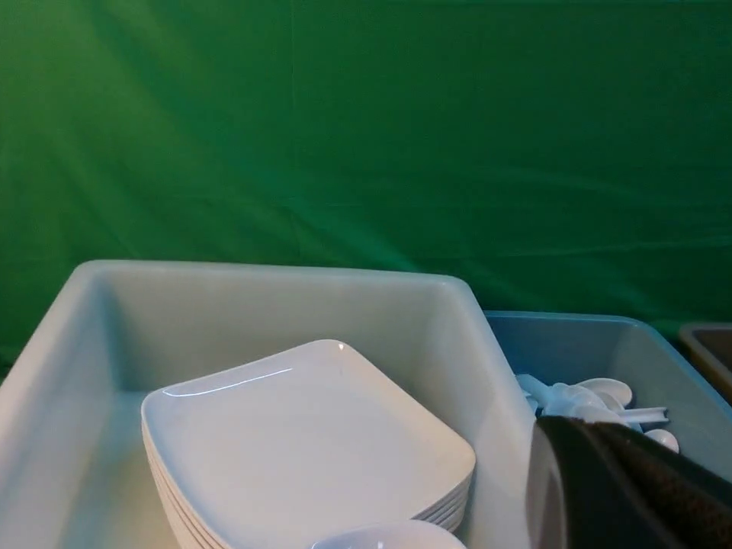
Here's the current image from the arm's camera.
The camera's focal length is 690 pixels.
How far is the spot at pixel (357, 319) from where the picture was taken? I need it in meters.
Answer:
About 0.705 m.
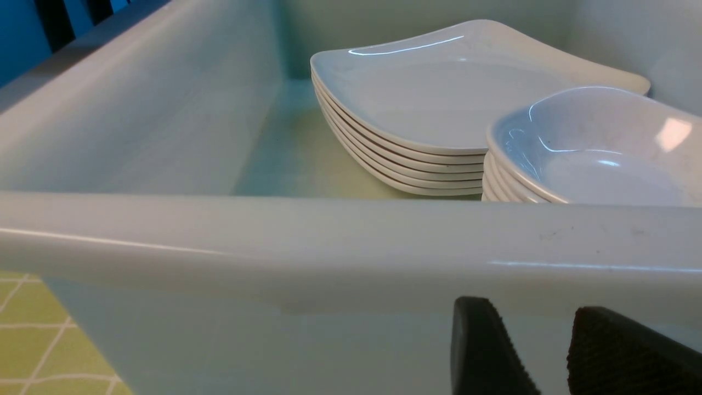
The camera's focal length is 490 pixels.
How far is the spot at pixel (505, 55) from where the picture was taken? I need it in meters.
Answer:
About 0.493 m.
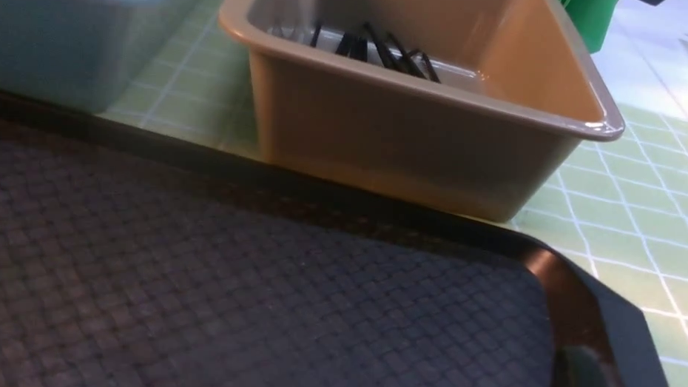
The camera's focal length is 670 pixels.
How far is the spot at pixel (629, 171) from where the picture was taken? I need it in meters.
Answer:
About 0.464 m.
